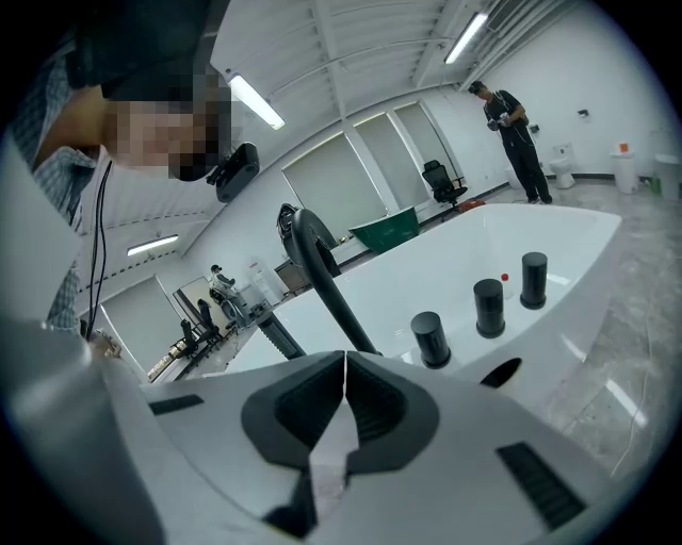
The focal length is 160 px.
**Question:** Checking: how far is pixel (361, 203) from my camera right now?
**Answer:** It's roughly 3.12 meters from the lens.

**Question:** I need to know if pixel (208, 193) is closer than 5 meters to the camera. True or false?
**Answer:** true

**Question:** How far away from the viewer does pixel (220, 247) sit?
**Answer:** About 3.41 meters from the camera.

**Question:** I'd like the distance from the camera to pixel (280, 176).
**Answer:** Estimated at 2.89 meters.

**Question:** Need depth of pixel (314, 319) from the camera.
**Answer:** Depth: 0.91 meters.

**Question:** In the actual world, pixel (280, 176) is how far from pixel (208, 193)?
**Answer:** Somewhere around 1.54 meters.

